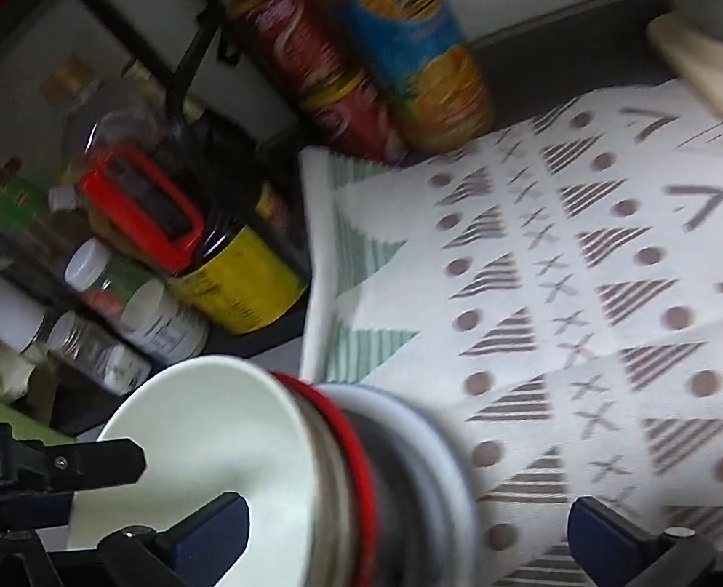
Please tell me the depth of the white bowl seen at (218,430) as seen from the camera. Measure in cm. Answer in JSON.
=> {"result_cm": 25.2}
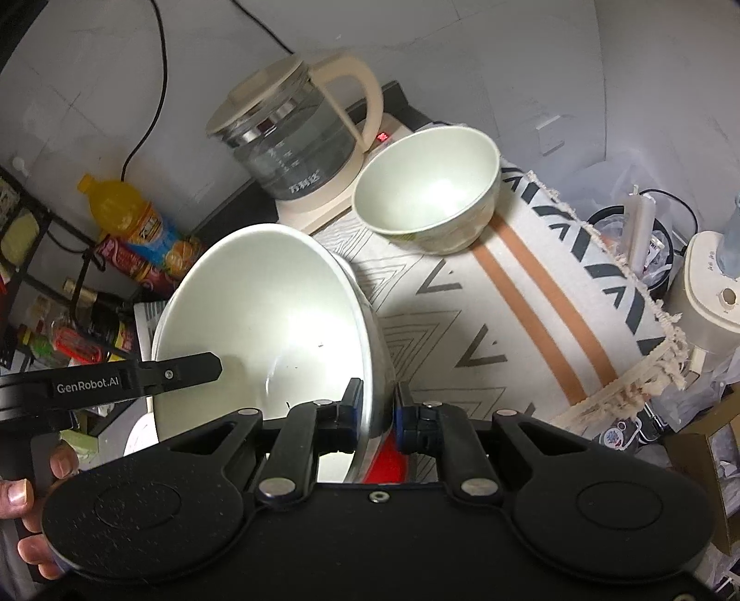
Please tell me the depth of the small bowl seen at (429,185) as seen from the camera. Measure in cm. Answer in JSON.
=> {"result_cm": 37.6}
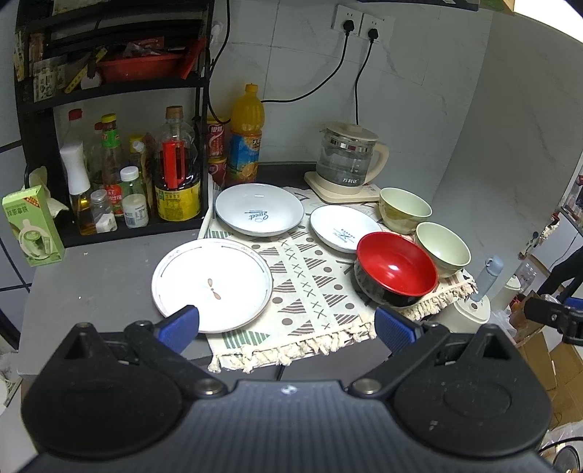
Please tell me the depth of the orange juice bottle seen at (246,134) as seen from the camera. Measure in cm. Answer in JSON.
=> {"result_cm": 61.4}
